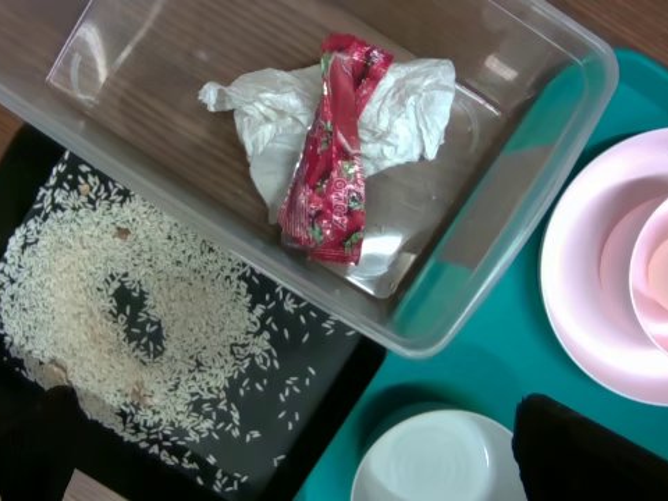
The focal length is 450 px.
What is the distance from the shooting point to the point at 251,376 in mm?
319

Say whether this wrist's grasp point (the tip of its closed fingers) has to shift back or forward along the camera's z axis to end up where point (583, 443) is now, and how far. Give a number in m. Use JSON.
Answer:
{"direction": "back", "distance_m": 0.018}

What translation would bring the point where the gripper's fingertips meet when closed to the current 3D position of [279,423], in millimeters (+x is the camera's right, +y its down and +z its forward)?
(-32, 91, 228)

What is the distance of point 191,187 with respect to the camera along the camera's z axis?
0.312 metres

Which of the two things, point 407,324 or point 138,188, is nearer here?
point 138,188

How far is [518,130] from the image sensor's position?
0.315 metres

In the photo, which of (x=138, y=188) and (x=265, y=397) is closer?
(x=138, y=188)

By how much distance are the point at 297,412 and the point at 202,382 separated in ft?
0.234

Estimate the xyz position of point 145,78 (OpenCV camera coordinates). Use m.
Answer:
(-0.133, -0.121, 0.308)

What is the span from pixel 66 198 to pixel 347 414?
0.808 feet

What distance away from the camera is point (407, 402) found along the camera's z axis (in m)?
0.329

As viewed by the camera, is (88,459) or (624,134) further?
(624,134)

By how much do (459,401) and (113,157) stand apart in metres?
0.280

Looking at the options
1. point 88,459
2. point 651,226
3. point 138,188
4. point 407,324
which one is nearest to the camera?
point 138,188

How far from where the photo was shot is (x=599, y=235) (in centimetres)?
32.9

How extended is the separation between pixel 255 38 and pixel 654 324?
1.129 feet

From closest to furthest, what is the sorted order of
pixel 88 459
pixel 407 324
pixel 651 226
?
pixel 407 324
pixel 88 459
pixel 651 226

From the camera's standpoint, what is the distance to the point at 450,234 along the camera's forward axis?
312 millimetres

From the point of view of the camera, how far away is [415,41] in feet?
1.056

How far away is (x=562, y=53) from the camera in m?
0.239

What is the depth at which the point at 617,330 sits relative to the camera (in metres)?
0.329

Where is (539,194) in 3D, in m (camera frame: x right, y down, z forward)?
(0.101, -0.028, 0.232)

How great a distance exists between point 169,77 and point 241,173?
85 mm

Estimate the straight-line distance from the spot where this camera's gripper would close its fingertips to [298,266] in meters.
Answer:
0.187

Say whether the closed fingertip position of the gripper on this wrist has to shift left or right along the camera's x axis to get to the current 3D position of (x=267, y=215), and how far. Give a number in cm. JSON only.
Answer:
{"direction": "left", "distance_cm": 3.9}

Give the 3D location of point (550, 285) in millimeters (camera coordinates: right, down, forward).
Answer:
(147, 24, 318)

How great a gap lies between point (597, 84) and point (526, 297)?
15.4 cm
